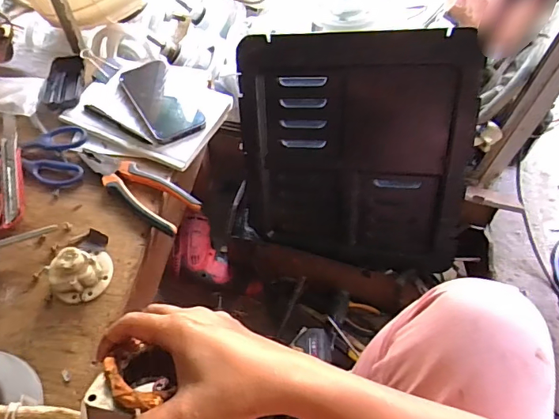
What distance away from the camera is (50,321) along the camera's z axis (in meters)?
0.50

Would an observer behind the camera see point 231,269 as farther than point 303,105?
Yes

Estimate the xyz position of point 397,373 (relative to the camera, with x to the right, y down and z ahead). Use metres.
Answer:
(0.105, 0.147, 0.404)

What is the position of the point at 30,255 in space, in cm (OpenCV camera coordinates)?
(-30.4, 5.6, 53.3)

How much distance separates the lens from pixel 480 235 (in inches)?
31.36

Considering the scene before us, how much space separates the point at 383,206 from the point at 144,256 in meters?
0.39

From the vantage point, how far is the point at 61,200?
575 millimetres

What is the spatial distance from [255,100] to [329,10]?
31.6 cm

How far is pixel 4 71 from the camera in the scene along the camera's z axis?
726 mm

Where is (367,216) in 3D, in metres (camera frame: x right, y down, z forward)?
(0.144, 0.011, 0.742)

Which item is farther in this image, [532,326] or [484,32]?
[484,32]

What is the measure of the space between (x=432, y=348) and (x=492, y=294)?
7.0 centimetres

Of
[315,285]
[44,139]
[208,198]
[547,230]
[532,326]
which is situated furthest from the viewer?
[547,230]

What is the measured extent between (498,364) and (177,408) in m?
0.26

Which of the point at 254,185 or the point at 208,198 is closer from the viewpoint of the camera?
the point at 254,185

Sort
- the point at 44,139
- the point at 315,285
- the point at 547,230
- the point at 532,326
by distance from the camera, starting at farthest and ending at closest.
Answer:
the point at 547,230 > the point at 315,285 > the point at 44,139 > the point at 532,326

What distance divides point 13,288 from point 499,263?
2.851ft

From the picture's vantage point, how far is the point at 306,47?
640 millimetres

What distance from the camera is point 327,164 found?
70.8 cm

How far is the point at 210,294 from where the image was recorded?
834mm

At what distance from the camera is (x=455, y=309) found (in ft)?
1.26

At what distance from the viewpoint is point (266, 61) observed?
2.146 ft

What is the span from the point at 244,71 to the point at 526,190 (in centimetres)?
70.3
